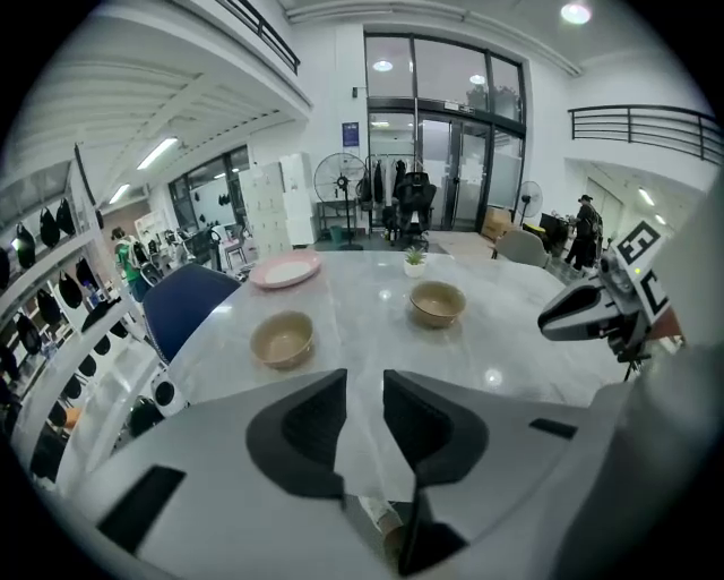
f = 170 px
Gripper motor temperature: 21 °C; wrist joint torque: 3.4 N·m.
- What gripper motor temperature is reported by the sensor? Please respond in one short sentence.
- The reported gripper motor temperature is 21 °C.
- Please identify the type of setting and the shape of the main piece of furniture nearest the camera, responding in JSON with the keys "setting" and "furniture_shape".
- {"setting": "indoor workspace", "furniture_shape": "rounded"}
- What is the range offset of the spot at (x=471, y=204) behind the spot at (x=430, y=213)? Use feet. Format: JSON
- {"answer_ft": 2.8}
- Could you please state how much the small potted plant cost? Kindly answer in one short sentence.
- The price of the potted plant cannot be determined from the photo.
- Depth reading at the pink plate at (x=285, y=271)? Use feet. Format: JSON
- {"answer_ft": 1.8}
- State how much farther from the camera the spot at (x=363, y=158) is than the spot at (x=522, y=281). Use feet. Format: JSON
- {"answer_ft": 7.1}
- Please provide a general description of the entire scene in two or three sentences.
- A pale, glossy table holds two brown bowls, a pink plate and a small potted plant, with dark gripper jaws in the foreground and another robotic gripper at the right. Beyond the table is a bright, high-ceilinged indoor space with chairs, standing fans, white cabinets and tall glass doors. People are visible in the background on both sides.
